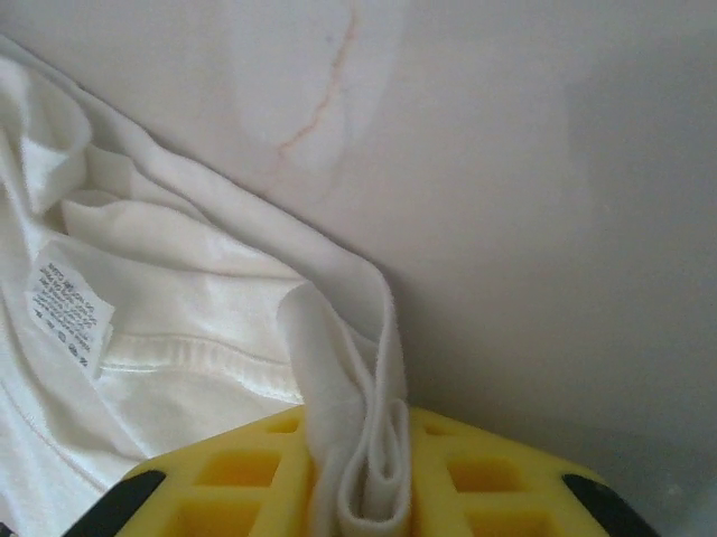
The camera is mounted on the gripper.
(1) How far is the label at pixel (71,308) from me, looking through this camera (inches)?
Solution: 4.5
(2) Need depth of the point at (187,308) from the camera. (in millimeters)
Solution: 106
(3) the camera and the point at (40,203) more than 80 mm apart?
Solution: Yep
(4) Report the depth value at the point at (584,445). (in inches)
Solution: 3.1
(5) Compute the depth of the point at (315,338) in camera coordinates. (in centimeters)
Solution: 8.2
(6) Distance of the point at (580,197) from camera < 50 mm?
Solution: Nope
